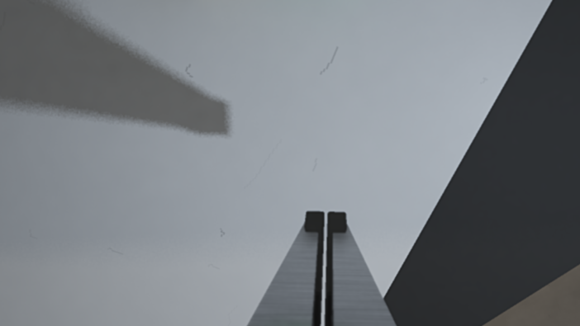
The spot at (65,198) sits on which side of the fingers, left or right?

left

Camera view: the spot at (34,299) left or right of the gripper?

left

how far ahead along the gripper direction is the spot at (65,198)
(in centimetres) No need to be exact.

6 centimetres

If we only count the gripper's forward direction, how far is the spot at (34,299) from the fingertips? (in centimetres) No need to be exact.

6 centimetres

